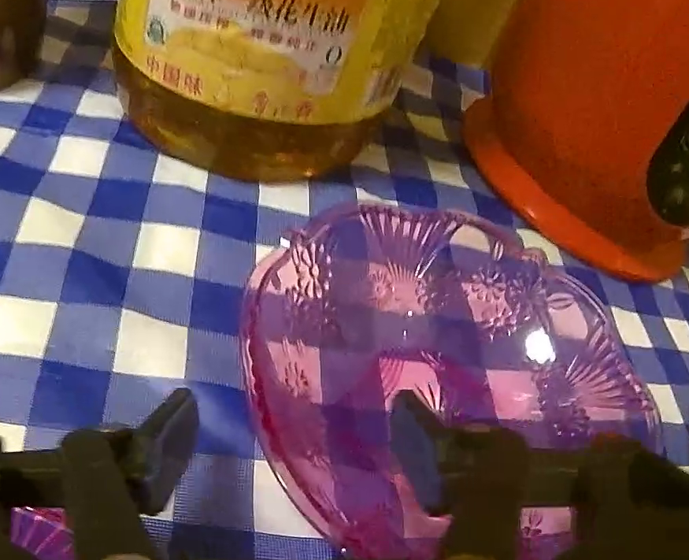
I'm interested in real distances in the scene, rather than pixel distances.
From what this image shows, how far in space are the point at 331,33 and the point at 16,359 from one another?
7.39 inches

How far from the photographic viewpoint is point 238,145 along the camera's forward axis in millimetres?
285

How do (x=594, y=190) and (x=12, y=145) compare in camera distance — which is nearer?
(x=12, y=145)

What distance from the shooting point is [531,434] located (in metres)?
0.251

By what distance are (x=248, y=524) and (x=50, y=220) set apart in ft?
0.521

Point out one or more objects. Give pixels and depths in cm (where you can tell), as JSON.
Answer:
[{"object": "red rice cooker", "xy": [653, 68], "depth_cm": 27.0}, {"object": "pink clear heart-shaped dish", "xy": [440, 343]}]

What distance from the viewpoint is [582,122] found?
0.313 m

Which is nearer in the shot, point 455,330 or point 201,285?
point 201,285

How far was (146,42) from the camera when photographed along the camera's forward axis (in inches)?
10.08

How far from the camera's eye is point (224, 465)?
19.6cm

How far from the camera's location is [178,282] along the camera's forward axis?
0.244 meters

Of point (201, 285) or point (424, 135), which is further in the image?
point (424, 135)

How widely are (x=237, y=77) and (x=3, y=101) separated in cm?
14.8

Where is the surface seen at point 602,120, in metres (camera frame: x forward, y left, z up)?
(0.303, -0.148, 0.089)

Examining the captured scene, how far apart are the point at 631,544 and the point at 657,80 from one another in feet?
0.931

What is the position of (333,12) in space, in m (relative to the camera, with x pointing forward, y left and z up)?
(0.235, 0.003, 0.115)

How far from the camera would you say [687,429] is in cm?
29.0

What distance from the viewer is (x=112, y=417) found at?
19.2cm
